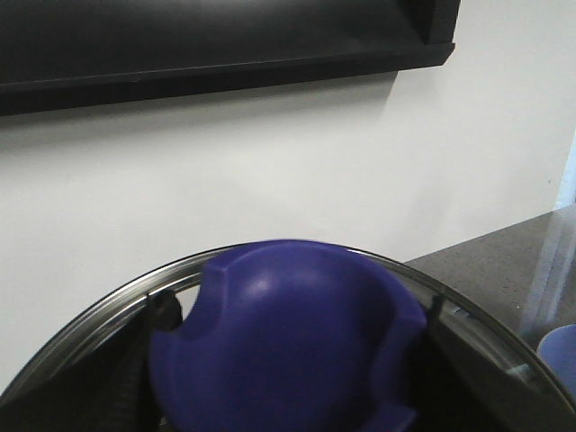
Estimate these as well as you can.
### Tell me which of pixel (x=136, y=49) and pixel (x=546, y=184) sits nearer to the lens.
Pixel (x=136, y=49)

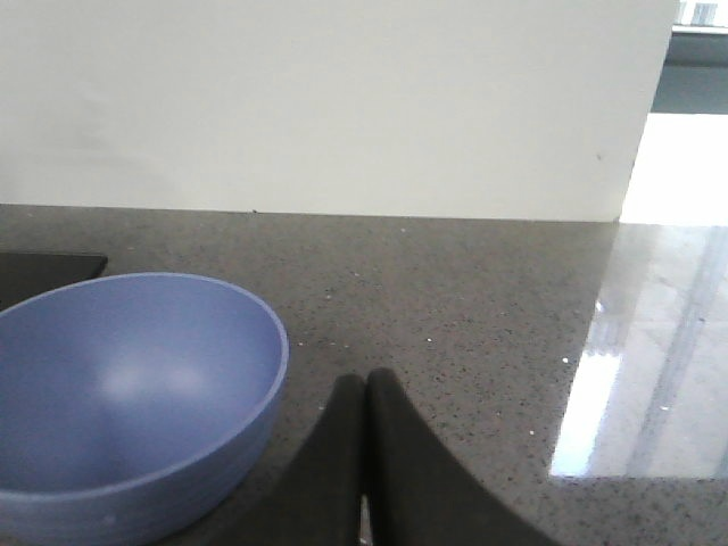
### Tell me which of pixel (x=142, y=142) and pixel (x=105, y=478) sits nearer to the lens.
Pixel (x=105, y=478)

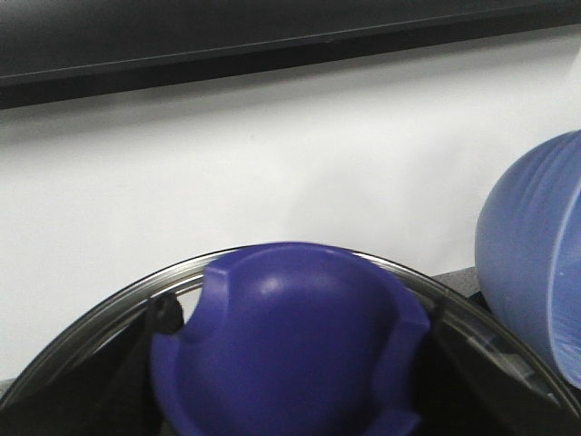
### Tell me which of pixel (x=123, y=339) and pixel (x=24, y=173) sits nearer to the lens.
Pixel (x=123, y=339)

